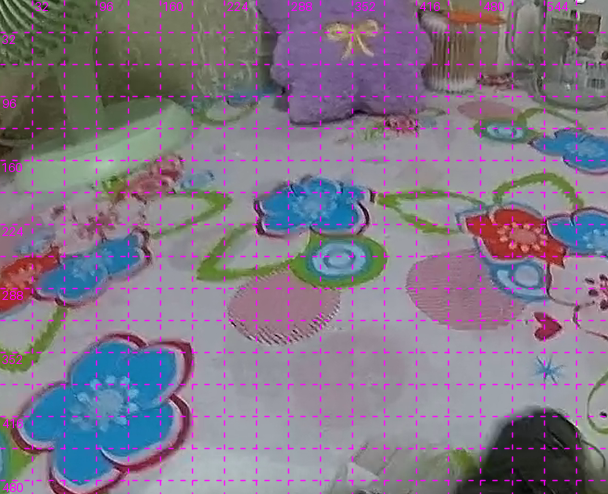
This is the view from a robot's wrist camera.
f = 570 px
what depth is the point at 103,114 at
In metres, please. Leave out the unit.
0.482
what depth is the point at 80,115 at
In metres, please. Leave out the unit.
0.468
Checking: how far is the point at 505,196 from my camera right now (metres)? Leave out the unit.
0.338
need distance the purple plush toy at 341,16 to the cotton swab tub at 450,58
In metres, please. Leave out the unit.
0.127
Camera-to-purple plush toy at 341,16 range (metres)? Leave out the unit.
0.450
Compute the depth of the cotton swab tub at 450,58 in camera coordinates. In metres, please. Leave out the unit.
0.517
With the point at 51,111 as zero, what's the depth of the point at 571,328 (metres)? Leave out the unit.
-0.350
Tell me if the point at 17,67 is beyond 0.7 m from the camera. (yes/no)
No.
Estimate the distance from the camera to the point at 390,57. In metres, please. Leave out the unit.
0.457
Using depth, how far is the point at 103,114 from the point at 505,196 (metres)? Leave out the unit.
0.346
